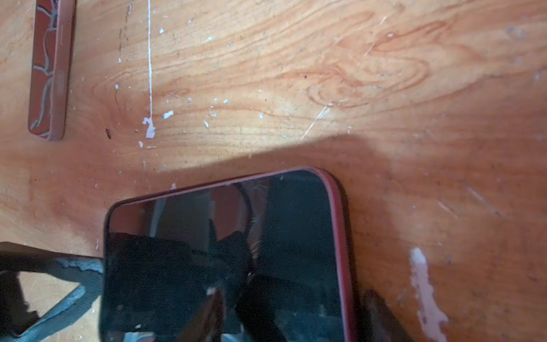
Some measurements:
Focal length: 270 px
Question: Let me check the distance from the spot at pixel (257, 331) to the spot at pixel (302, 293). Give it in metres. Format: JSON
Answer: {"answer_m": 0.023}

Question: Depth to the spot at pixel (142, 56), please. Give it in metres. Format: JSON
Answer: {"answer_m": 0.188}

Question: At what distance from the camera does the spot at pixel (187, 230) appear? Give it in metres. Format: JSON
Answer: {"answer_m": 0.123}

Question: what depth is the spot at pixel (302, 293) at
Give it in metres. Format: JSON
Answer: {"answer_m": 0.091}

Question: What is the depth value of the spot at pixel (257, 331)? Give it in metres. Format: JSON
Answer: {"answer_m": 0.100}

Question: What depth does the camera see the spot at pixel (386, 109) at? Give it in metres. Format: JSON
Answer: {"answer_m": 0.092}

